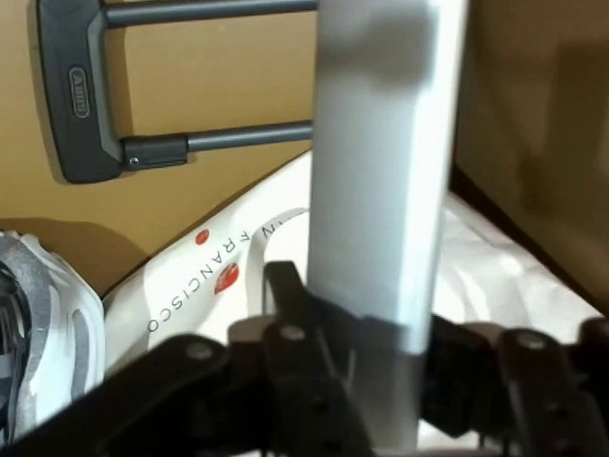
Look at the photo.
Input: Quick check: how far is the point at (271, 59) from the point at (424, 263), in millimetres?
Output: Estimated: 397 millimetres.
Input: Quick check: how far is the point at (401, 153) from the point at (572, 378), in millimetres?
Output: Estimated: 49 millimetres.
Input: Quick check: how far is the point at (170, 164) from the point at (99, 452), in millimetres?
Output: Estimated: 426 millimetres.
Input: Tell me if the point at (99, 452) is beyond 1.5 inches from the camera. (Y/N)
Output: Y
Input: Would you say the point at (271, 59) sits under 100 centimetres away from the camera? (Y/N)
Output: Y
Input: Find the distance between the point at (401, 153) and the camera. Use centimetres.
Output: About 13.2 centimetres.
